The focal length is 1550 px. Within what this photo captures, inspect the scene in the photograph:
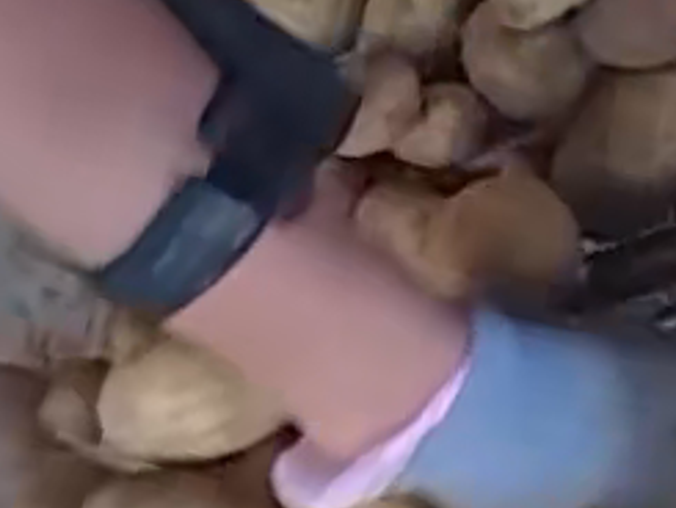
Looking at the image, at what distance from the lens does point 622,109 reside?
488 mm

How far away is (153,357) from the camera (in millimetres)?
493

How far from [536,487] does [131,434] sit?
0.136 meters

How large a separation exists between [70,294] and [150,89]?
0.793 feet

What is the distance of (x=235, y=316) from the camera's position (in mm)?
410

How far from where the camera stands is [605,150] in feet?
1.601

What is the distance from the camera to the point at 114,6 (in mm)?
393

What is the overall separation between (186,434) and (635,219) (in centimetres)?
15.6

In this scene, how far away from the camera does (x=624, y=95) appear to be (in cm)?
48.8

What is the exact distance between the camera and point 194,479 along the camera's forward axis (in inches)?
20.39

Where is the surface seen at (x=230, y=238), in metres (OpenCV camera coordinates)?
(-0.026, -0.004, 0.386)

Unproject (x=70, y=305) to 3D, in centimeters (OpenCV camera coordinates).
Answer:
(-10.4, 1.9, 63.2)

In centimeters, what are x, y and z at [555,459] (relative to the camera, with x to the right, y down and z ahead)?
(6.0, 5.6, 42.6)

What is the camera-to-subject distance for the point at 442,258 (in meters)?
0.484

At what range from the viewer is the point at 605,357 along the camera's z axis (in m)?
0.430

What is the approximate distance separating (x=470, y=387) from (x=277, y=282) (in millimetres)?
60
